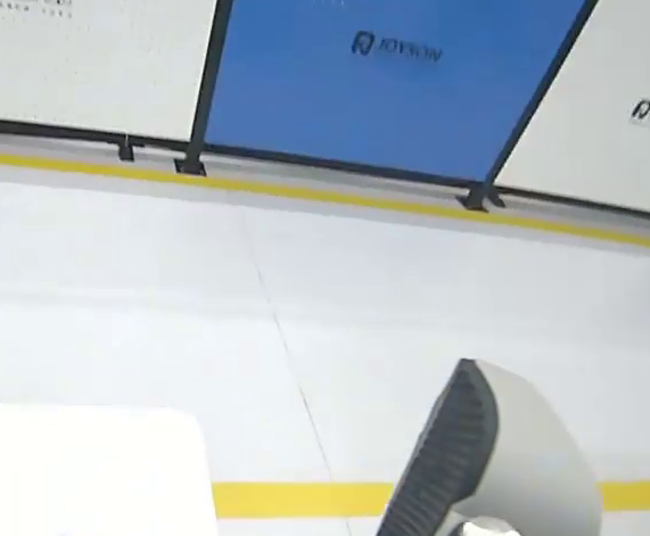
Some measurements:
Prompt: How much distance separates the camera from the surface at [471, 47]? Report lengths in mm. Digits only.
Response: 2599

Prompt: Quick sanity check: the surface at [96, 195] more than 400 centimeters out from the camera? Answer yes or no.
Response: No

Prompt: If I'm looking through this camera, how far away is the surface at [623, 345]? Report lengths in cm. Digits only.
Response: 236.4

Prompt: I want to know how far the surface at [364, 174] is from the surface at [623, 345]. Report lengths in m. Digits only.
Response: 1.297

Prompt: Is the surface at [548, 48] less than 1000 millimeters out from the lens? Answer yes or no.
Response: No

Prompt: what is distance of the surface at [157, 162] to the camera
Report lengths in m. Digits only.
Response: 2.339

